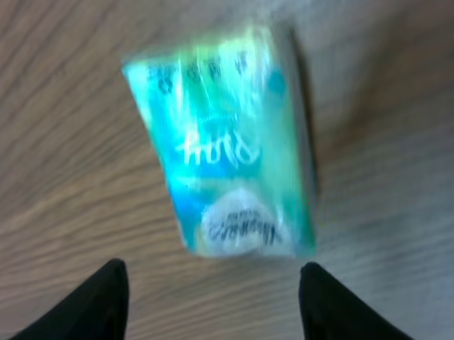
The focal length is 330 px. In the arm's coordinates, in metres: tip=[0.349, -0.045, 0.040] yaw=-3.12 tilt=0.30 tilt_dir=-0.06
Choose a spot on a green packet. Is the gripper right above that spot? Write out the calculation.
Green packet: pixel (215, 84)
Going straight down, the gripper lands at: (237, 240)
Gap right in the picture ≈ -0.008 m
Gap up in the picture ≈ 0.052 m
Picture right, in the arm's axes = (cos(yaw), sin(yaw)) = (cos(-3.12), sin(-3.12)) = (-1.000, -0.022)
Picture up, in the arm's axes = (-sin(yaw), cos(yaw)) = (0.022, -1.000)
Move = gap right · picture right + gap up · picture up = -0.008 · (-1.000, -0.022) + 0.052 · (0.022, -1.000) = (0.009, -0.052) m
Target = tip + move = (0.349, -0.045) + (0.009, -0.052) = (0.358, -0.097) m
Distance to move = √(0.009² + (-0.052)²) = 0.053 m
Lined up (within 0.02 m)? 0.053 ≥ 0.02, so no
